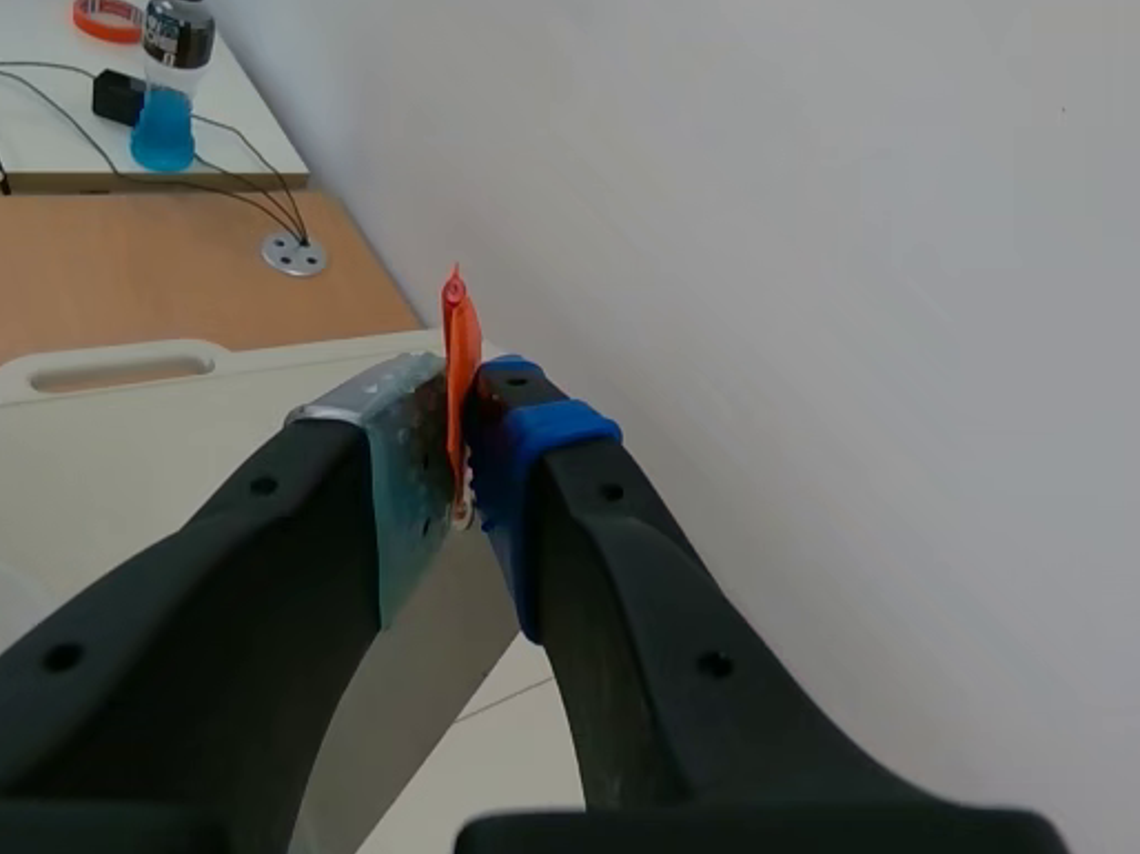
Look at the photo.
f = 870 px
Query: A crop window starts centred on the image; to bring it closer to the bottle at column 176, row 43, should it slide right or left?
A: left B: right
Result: A
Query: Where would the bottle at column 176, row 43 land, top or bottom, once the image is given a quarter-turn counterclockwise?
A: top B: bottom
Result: B
